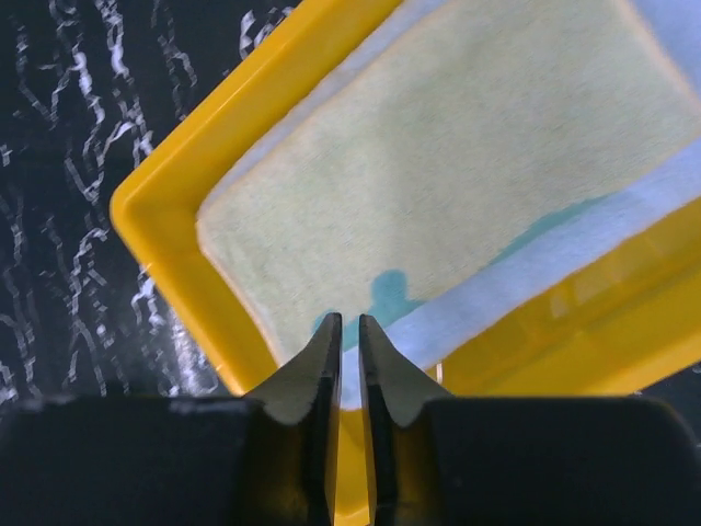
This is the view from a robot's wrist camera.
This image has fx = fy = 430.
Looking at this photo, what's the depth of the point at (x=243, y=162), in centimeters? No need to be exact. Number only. 27
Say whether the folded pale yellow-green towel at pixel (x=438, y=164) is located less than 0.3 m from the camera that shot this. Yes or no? yes
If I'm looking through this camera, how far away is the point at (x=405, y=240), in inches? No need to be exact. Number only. 9
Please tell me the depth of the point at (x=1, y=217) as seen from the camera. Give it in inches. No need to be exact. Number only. 14
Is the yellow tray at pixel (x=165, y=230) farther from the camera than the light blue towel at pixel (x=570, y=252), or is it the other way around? yellow tray
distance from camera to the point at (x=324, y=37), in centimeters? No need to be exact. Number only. 22
